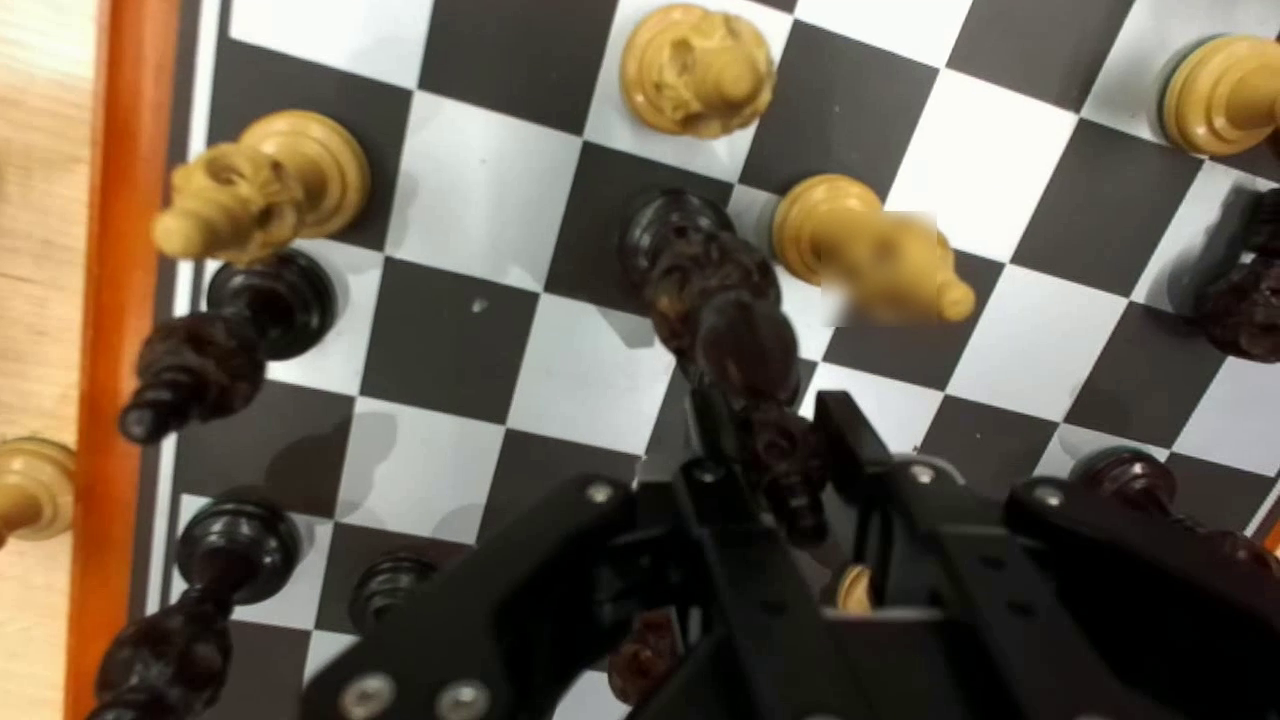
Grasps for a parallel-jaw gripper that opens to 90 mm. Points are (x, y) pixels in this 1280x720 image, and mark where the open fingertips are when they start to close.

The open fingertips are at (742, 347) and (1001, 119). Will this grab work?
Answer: No

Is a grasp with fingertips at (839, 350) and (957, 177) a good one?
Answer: Yes

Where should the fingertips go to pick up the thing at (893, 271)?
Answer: [[816, 157], [942, 331]]

